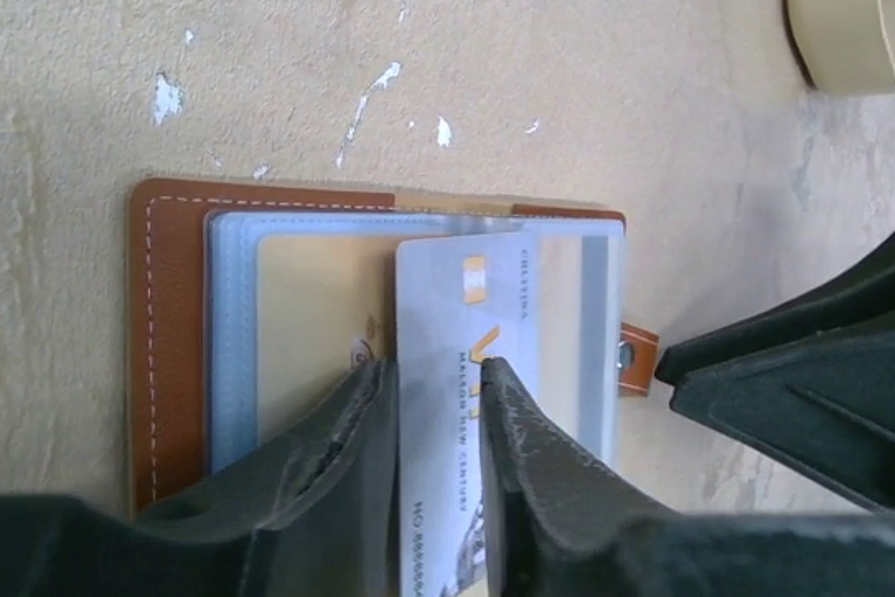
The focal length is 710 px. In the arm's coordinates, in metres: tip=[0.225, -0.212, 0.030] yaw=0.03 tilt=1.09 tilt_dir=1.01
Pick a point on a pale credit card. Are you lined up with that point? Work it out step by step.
Pale credit card: at (463, 350)
Going straight down, the gripper lands at: (400, 369)
Error right in the image ≈ 0.019 m
Error up in the image ≈ 0.001 m
Image right, in the arm's axes = (cos(yaw), sin(yaw)) = (cos(0.03), sin(0.03)) = (1.000, 0.030)
Image up, in the arm's axes = (-sin(yaw), cos(yaw)) = (-0.030, 1.000)
Move = error right × image right + error up × image up = 0.019 × (1.000, 0.030) + 0.001 × (-0.030, 1.000) = (0.019, 0.002) m
New position = tip + move = (0.225, -0.212) + (0.019, 0.002) = (0.244, -0.210) m
Distance to move = √(0.019² + 0.002²) = 0.019 m
Lined up (within 0.02 m)? 0.019 < 0.02, so yes
